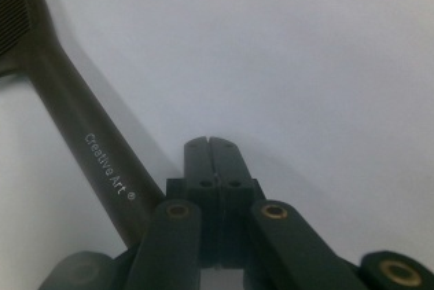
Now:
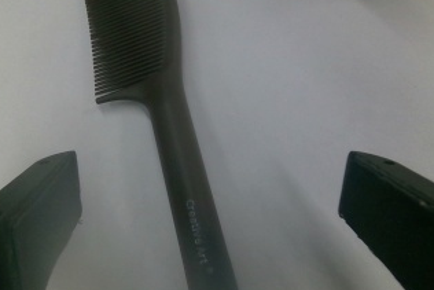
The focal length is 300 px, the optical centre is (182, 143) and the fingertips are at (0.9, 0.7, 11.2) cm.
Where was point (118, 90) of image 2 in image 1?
out of view
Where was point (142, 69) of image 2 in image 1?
[8, 39]
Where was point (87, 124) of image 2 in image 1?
out of view
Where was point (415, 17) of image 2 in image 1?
out of view
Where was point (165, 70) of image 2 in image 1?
[34, 28]
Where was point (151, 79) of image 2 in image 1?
[21, 42]
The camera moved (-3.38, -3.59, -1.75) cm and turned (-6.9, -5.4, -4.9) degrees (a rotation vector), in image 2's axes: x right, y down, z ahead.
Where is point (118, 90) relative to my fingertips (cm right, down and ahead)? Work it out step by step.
Same point in image 1: out of view, so can't triangulate
Estimated depth ≈ 15.2 cm
Right of the camera = (x - centre x) * depth / focal length = (118 - 182) * 15.2 / 300 = -3.2 cm
Down from the camera = (y - centre y) * depth / focal length = (90 - 143) * 15.2 / 300 = -2.7 cm
From the fingertips = (right, down, depth) - fingertips = (-3.2, -2.7, 15.2) - (0.9, 0.7, 11.2) = (-4.1, -3.4, 4.0) cm
Would the fingertips close on that exact spot? no
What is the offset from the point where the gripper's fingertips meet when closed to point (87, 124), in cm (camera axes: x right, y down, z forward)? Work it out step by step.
Same point in image 1: out of view, so can't triangulate
Estimated depth ≈ 15.8 cm
Right of the camera = (x - centre x) * depth / focal length = (87 - 182) * 15.8 / 300 = -5.0 cm
Down from the camera = (y - centre y) * depth / focal length = (124 - 143) * 15.8 / 300 = -1.0 cm
From the fingertips = (right, down, depth) - fingertips = (-5.0, -1.0, 15.8) - (0.9, 0.7, 11.2) = (-5.9, -1.7, 4.6) cm
Would the fingertips close on that exact spot? no
